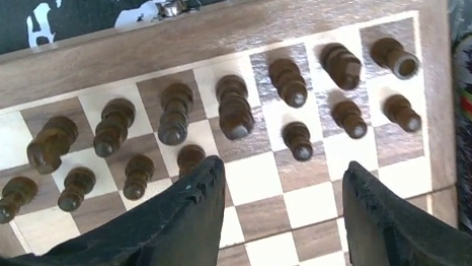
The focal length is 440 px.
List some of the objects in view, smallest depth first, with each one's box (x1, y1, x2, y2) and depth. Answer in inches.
- brown wooden chess piece: [216, 75, 254, 140], 7.6 in
- brown wooden chess piece: [26, 116, 78, 175], 8.3 in
- brown wooden chess piece: [320, 44, 362, 90], 8.3 in
- brown wooden chess piece: [268, 58, 308, 108], 8.6 in
- brown wooden chess piece: [93, 98, 136, 157], 8.6 in
- brown wooden chess piece: [157, 82, 193, 146], 8.7 in
- brown wooden chess piece: [371, 38, 420, 80], 9.1 in
- brown wooden chess piece: [58, 168, 96, 212], 9.2 in
- brown wooden chess piece: [123, 154, 154, 200], 9.4 in
- brown wooden chess piece: [331, 101, 368, 139], 9.6 in
- brown wooden chess piece: [282, 122, 313, 162], 9.6 in
- brown wooden chess piece: [383, 94, 421, 133], 9.7 in

